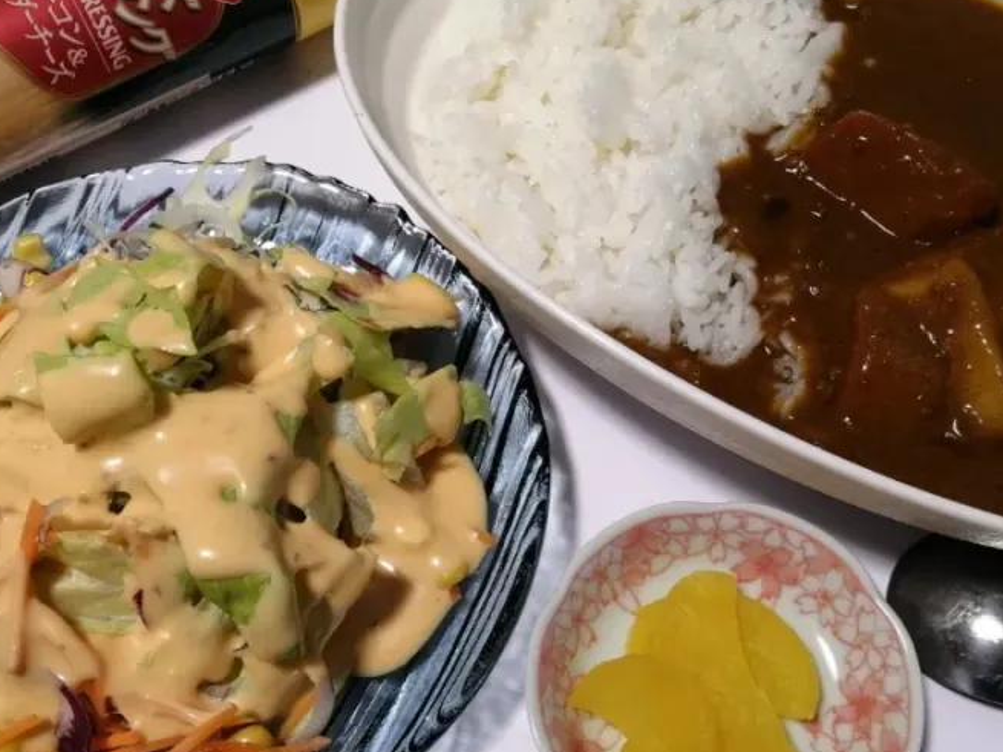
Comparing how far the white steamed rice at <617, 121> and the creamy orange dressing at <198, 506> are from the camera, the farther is the white steamed rice.
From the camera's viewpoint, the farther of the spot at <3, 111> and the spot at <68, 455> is the spot at <3, 111>.
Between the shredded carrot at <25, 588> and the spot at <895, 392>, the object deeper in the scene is the spot at <895, 392>.
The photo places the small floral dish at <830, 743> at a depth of 0.356 metres.
